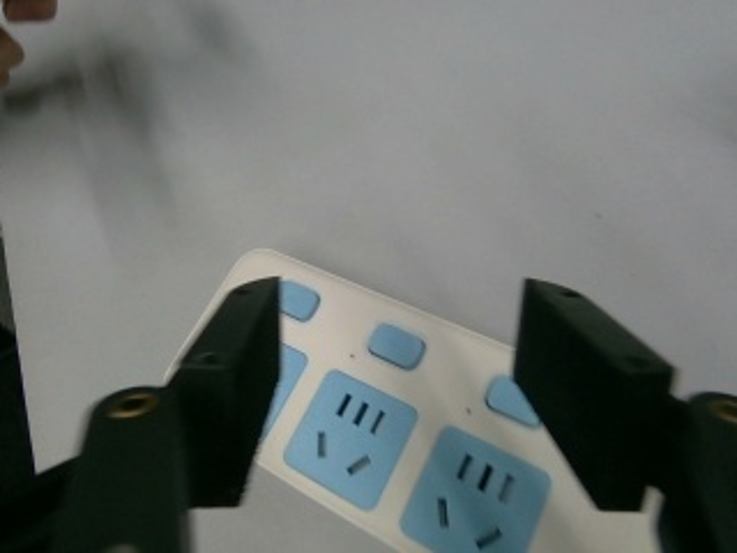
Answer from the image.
- Is the surface at (454, 176) at a shallower depth than the switch button at pixel (392, 344)?
- no
- Who's farther from the camera here, the surface at (717, 309) or the surface at (636, 141)?
- the surface at (636, 141)
- Would you say the surface at (696, 236) sits under 30 centimetres away from the camera?
- yes
- Find the distance between the surface at (229, 118) and the camera. Give it in cm. Roughly is fine. Write numbers in words.
- twenty-eight centimetres
- How far off is the surface at (21, 432) from whoever took this picture in cm? Roughly is fine. Write numbers in words.
- thirty-three centimetres
- Camera-to-surface at (247, 332) range in cm? Roughly is fine. Write numbers in words.
- eight centimetres
